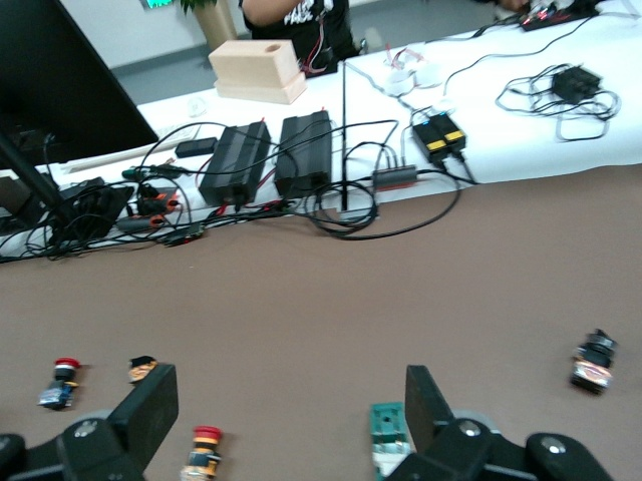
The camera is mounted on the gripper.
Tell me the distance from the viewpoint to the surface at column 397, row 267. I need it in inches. Depth: 26.5 inches.
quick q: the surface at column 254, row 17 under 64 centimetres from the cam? no
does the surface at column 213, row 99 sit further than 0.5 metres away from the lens yes
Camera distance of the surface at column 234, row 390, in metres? Depth: 0.595 metres.
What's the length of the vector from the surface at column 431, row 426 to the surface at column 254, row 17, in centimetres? 152.5 centimetres
